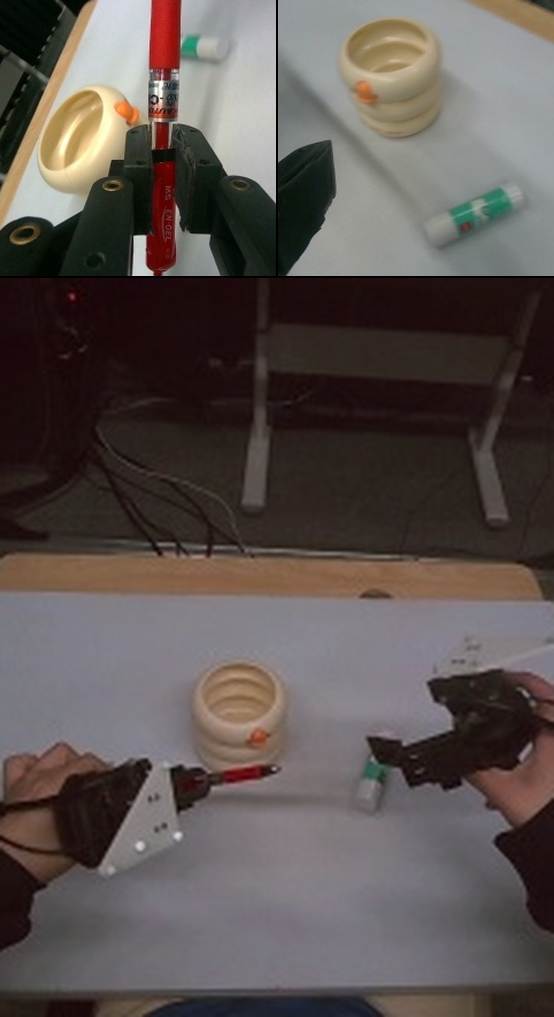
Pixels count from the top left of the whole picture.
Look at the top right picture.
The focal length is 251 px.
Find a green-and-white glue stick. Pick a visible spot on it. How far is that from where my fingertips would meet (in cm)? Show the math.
Where the fingertips would meet: pixel (444, 152), depth ≈ 11.2 cm
Green-and-white glue stick: pixel (475, 213), depth ≈ 22.5 cm
Forward = object depth - fingertip depth = 22.5 - 11.2 = 11.3 cm
Right of the fingertips ≈ 3.7 cm
Down from the fingertips ≈ 6.2 cm
Total distance = √(forward² + right² + down²) = √(11.3² + 3.7² + 6.2²) = 13.4 cm
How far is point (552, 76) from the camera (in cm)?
33.5
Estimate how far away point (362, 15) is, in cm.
42.7
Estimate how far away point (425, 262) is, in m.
0.229
